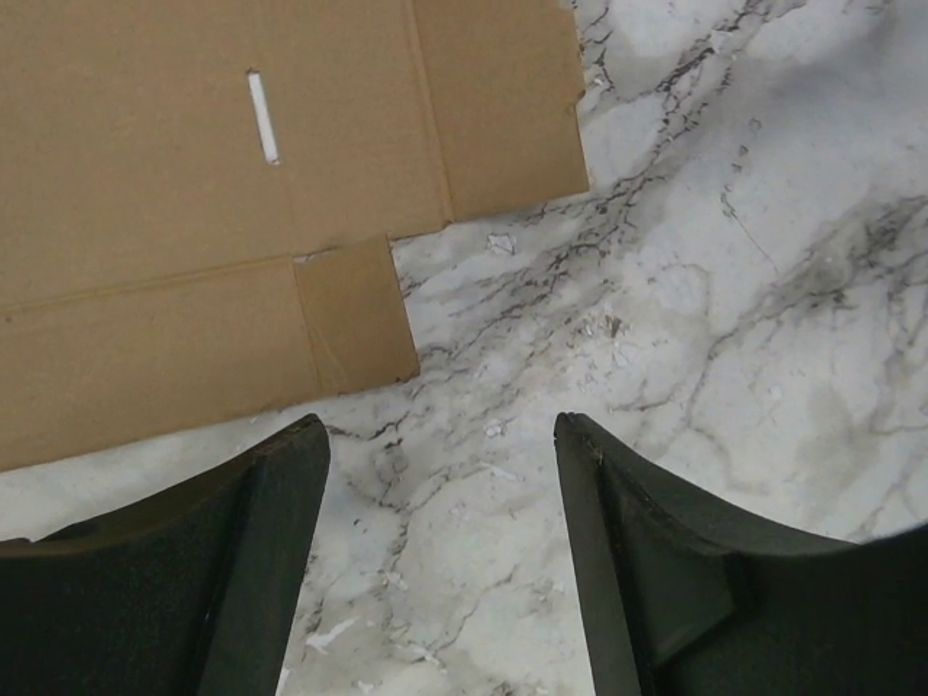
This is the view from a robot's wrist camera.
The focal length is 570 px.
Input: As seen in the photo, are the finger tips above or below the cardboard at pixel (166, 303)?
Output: below
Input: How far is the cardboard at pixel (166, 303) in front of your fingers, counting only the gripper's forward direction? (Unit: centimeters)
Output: 4.9
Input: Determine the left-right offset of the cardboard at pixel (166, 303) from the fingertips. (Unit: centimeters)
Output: 9.1 to the left
